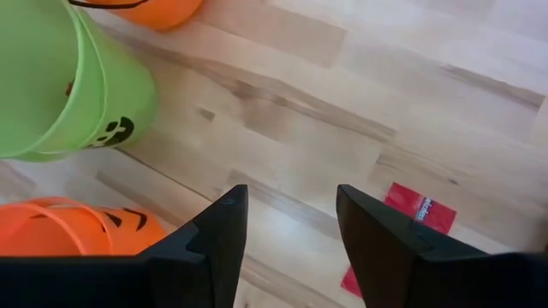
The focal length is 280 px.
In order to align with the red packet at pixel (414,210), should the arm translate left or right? right
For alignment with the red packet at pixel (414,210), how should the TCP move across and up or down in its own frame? 11.9 centimetres to the right, then 8.2 centimetres down
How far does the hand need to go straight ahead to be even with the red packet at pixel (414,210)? about 12.5 centimetres
